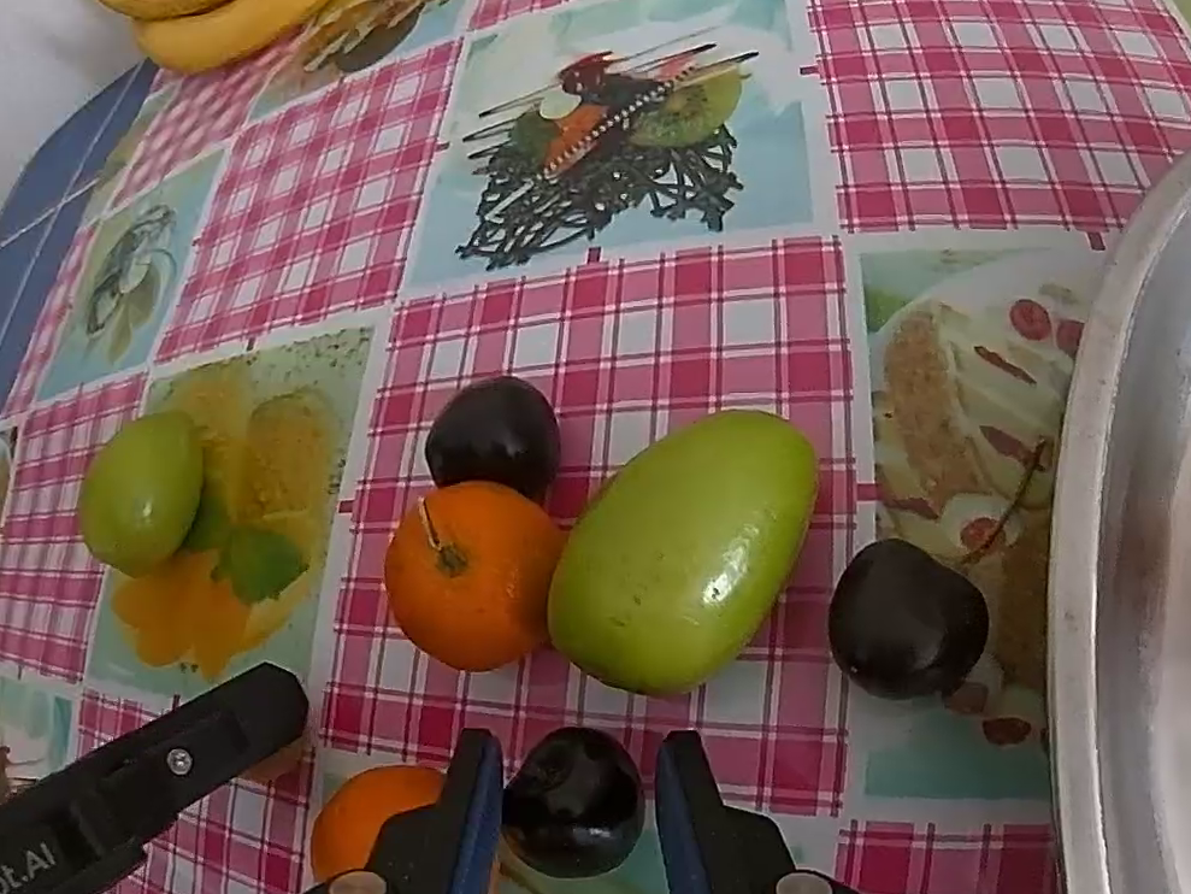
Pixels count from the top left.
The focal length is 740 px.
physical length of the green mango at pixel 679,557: 5.2 cm
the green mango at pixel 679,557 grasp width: 3.4 cm
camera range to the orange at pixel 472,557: 13.3 cm
